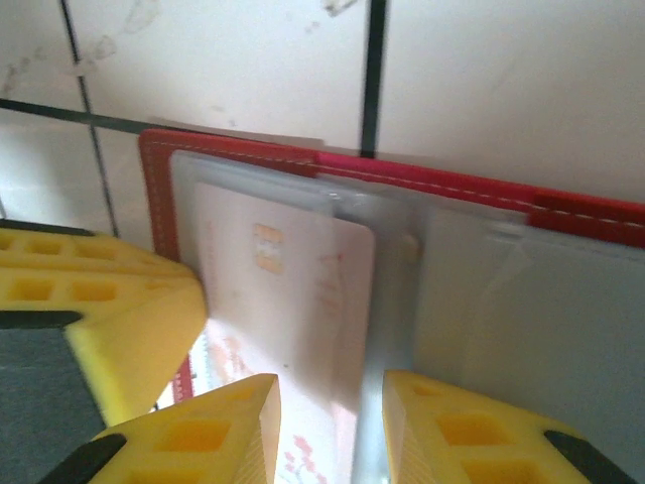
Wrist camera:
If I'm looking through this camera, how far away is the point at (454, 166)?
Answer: Depth: 7.2 cm.
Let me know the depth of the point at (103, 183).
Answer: It's roughly 13.8 cm from the lens.
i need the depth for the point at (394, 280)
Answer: 8.1 cm.
